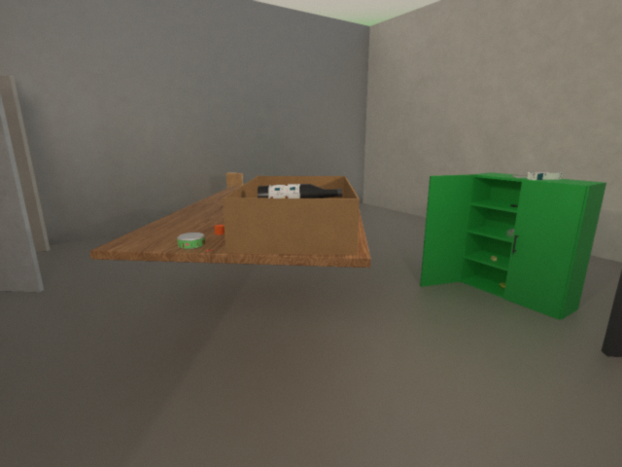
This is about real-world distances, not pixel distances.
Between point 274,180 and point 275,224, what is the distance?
60.3 cm

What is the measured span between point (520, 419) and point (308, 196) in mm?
1153

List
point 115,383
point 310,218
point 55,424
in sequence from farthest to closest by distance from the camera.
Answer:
point 115,383 → point 55,424 → point 310,218

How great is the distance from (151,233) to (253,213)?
49.9 centimetres

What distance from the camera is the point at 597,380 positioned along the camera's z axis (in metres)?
1.53

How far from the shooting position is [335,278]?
8.601 ft

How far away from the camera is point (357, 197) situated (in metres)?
1.03

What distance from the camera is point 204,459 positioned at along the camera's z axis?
1157mm

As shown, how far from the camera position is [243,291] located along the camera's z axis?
7.904ft

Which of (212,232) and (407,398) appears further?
(407,398)

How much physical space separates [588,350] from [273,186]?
1.75m

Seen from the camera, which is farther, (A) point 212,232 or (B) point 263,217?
(A) point 212,232

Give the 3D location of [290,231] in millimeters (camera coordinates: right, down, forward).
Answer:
(-62, -7, 1049)

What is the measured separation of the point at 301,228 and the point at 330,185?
606 millimetres

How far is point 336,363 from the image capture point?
1.65m

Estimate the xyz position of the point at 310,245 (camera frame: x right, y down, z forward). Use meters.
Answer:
(-0.001, 0.037, 1.059)

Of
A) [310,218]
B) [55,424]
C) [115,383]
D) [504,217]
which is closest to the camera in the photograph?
[310,218]

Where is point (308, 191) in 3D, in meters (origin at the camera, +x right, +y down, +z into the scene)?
(-0.009, -0.149, 1.236)

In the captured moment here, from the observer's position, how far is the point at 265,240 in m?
1.06

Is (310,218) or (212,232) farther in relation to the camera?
(212,232)

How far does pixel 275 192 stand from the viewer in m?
1.24

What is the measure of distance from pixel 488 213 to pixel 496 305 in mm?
699

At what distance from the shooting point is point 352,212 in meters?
1.03
